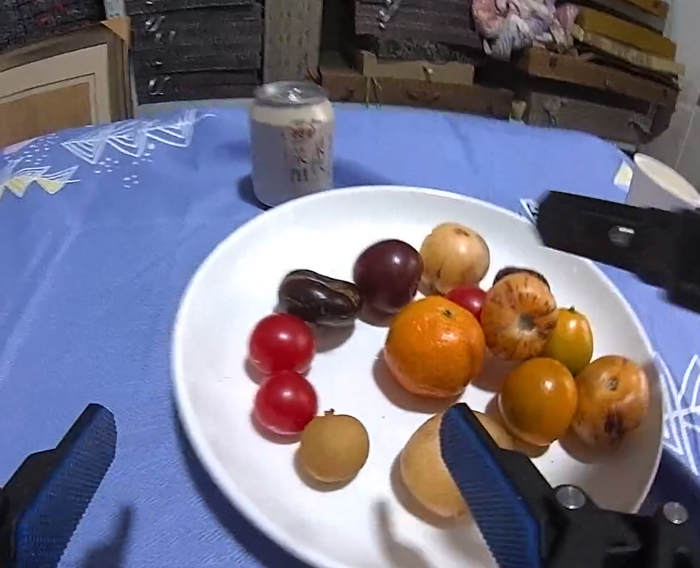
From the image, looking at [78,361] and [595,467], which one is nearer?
[595,467]

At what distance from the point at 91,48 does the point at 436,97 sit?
1016 mm

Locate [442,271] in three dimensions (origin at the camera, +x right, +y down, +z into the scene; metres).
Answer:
(0.052, -0.007, 0.237)

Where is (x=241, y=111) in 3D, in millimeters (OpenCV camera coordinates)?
(-115, -192, 432)

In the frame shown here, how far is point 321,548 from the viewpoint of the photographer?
0.116m

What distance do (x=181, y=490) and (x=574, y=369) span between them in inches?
7.56

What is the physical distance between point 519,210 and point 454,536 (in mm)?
294

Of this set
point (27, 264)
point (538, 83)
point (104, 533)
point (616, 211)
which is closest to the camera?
point (616, 211)

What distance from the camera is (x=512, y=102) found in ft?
4.026

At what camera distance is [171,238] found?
0.285 meters

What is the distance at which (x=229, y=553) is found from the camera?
0.137 meters

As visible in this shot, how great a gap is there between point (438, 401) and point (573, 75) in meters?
1.293

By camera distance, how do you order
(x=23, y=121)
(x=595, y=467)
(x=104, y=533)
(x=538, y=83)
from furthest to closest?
(x=538, y=83) → (x=23, y=121) → (x=595, y=467) → (x=104, y=533)

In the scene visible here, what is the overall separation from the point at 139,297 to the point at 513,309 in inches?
8.27

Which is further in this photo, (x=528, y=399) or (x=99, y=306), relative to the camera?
(x=99, y=306)

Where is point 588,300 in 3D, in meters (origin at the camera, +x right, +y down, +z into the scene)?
(0.154, 0.009, 0.242)

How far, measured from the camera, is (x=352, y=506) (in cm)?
15.1

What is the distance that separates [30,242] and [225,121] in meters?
0.235

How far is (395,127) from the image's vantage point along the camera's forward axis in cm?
45.4

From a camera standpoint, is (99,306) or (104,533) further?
(99,306)

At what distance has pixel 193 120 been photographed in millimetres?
412

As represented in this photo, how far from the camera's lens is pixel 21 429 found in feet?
0.514

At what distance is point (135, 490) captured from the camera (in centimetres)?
15.0
